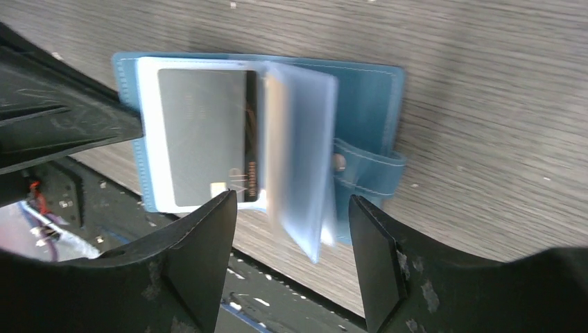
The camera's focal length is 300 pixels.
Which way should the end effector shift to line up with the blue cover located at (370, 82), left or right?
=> For the blue cover located at (370, 82), it's right.
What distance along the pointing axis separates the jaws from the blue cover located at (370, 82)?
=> About 4.6 cm, forward only.
